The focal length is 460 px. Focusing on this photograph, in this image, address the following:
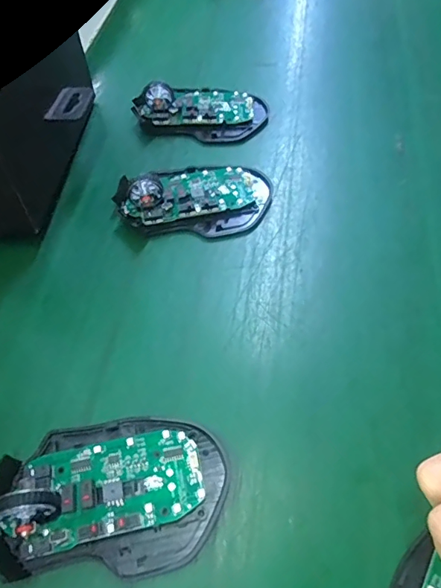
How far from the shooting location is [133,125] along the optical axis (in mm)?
427

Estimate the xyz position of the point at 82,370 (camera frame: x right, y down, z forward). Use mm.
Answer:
(-84, 46, 279)

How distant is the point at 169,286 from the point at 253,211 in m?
0.089

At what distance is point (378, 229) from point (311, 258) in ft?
0.198

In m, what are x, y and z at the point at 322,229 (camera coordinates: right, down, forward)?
(0.076, -0.048, 0.340)

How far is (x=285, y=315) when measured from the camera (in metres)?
0.300

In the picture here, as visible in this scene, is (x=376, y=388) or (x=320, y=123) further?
(x=320, y=123)

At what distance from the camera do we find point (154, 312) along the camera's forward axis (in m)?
0.304

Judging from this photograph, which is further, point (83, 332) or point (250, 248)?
point (250, 248)

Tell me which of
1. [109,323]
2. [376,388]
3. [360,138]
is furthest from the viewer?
[360,138]

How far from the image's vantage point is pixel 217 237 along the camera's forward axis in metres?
0.338

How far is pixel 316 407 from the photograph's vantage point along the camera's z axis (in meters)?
0.267

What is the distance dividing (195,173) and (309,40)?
27.6 centimetres

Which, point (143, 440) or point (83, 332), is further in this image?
point (83, 332)

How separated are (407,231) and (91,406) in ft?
0.834

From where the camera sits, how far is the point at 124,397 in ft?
0.875

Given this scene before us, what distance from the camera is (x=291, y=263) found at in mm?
324

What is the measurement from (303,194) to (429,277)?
114mm

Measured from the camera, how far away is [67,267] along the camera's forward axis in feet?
1.070

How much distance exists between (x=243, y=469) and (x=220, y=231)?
0.169 m

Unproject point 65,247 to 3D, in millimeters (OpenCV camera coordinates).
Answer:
(-113, -34, 336)

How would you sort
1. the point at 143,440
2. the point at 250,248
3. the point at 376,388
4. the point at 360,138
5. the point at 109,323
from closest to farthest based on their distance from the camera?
1. the point at 143,440
2. the point at 376,388
3. the point at 109,323
4. the point at 250,248
5. the point at 360,138

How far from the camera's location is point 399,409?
26.4 cm
